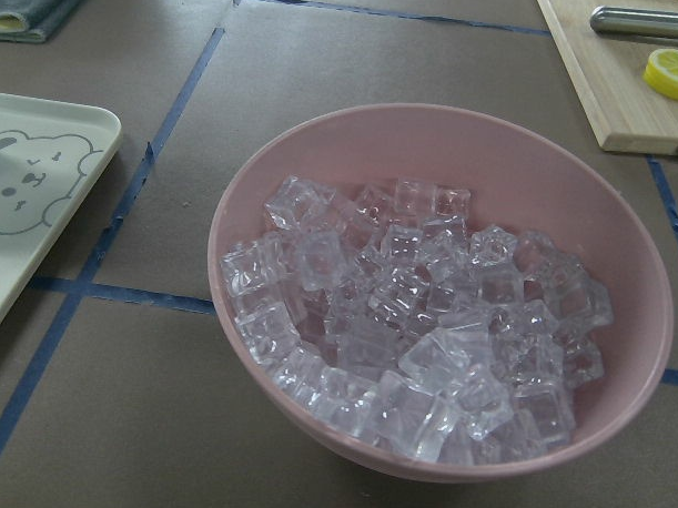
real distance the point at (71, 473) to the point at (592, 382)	25.0 centimetres.
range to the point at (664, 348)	21.3 centimetres.
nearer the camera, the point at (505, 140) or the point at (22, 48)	The point at (505, 140).
